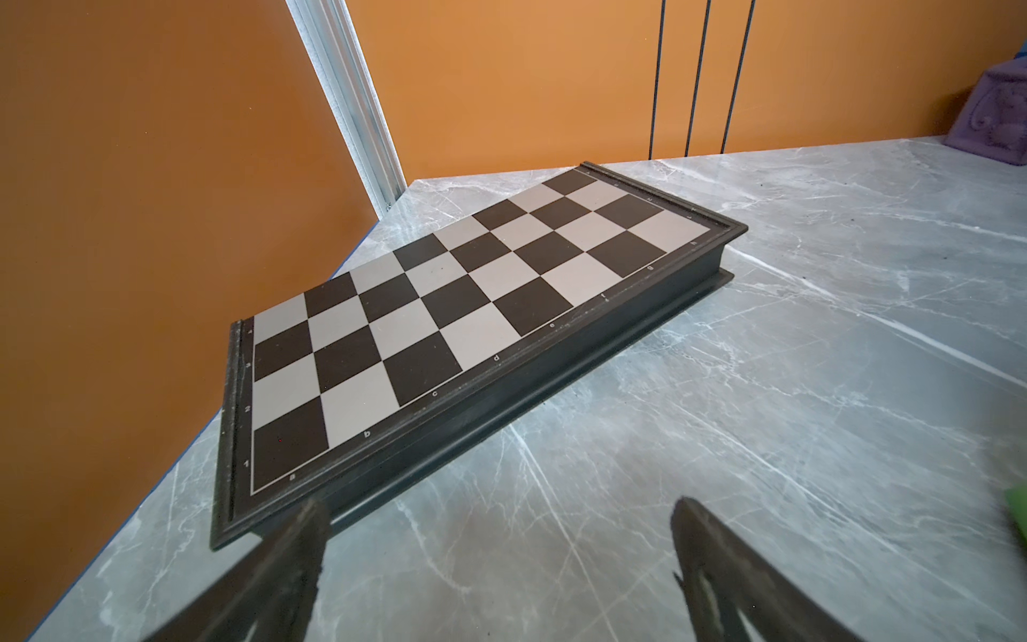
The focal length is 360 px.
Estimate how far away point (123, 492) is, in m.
0.234
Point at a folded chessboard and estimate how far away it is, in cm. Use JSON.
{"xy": [445, 312], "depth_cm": 22.2}
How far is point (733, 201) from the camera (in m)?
0.315
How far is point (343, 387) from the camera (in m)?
0.194
